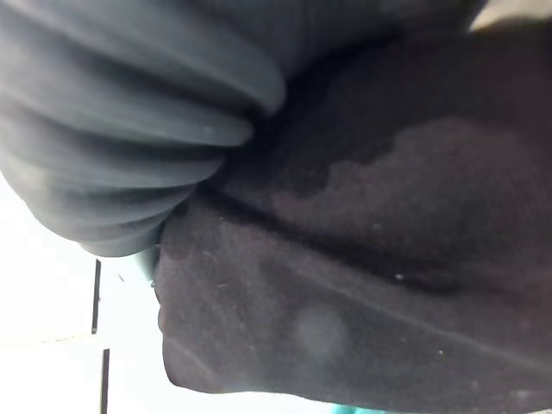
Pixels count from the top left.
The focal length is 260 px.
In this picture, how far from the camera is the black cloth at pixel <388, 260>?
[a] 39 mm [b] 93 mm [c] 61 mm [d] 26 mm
c
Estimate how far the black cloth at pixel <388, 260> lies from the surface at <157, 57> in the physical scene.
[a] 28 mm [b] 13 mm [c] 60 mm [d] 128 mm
c
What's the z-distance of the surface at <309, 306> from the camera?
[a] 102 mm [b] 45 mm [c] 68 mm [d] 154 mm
c
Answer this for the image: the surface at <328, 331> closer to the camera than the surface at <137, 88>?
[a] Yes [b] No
b
